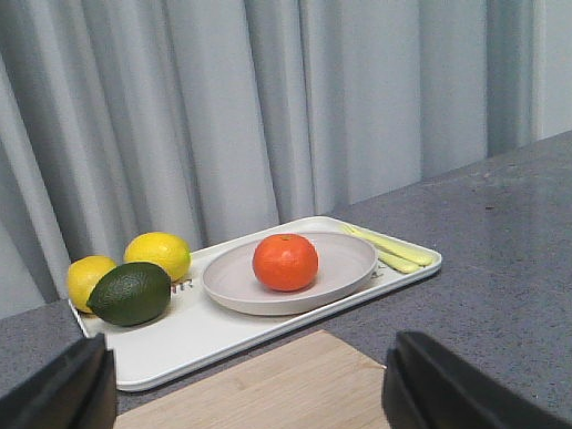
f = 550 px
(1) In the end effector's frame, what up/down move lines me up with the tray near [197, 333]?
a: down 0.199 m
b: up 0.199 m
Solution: a
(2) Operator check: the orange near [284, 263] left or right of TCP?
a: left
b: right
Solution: b
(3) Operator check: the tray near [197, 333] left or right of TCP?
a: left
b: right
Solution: a
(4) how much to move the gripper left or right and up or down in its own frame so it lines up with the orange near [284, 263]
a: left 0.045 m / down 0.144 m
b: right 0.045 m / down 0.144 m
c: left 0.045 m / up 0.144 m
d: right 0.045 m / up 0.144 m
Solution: b
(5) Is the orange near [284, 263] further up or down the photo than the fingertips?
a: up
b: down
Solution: a
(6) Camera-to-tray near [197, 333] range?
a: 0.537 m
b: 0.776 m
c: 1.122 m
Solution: a
